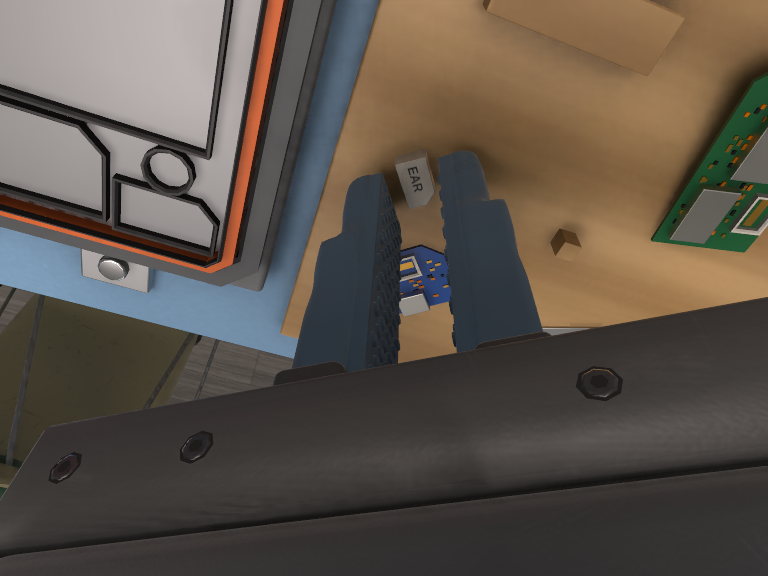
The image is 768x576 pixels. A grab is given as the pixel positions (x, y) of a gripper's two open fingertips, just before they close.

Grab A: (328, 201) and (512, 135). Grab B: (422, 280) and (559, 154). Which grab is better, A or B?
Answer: A

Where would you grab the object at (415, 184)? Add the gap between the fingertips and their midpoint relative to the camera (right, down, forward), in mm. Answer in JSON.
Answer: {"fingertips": [[366, 186], [469, 160]], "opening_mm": 32, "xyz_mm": [10, -34, 156]}

